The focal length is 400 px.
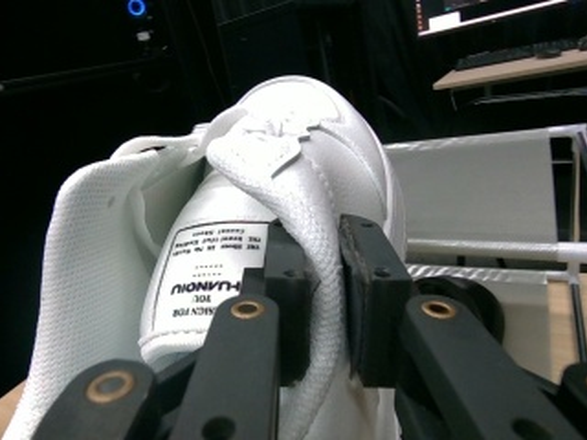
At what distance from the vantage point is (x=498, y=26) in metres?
1.908

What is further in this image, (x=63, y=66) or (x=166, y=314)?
(x=63, y=66)

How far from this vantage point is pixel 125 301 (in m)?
0.109

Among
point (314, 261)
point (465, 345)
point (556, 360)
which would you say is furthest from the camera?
point (556, 360)

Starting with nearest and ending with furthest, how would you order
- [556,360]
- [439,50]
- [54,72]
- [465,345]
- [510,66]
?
[465,345], [556,360], [54,72], [510,66], [439,50]

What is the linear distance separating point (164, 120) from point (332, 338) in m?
1.702

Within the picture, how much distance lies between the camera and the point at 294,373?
0.080 m

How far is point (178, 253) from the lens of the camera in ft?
0.353

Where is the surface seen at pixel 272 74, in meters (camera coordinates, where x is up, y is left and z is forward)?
(0.648, 0.094, 1.767)

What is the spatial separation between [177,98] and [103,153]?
0.425 m

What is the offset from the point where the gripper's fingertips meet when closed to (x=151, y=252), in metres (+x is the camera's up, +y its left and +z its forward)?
(-0.003, 0.051, 0.010)

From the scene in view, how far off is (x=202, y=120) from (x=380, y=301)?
1.698 m

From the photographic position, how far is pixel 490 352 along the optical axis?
0.197 ft

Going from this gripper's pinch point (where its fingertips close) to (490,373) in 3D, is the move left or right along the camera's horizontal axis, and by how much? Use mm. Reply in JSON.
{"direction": "right", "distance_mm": 21}

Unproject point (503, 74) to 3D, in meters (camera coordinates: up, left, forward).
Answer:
(0.533, -0.767, 1.464)

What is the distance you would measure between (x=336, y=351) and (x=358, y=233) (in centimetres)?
2.8

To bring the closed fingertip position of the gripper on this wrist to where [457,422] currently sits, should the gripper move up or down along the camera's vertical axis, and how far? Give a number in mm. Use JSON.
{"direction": "down", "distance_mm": 20}

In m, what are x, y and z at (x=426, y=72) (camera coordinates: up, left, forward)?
(0.784, -0.705, 2.125)

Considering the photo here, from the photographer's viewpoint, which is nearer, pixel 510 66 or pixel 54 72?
pixel 54 72

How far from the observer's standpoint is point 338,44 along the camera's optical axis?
2071mm

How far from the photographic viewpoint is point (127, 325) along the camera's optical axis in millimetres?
108

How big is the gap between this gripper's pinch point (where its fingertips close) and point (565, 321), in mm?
436

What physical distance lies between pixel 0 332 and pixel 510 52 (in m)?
2.122

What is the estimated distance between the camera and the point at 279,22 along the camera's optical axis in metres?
1.686

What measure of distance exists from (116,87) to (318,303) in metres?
1.582

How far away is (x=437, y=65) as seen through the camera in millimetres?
2091

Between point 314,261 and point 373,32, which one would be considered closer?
point 314,261
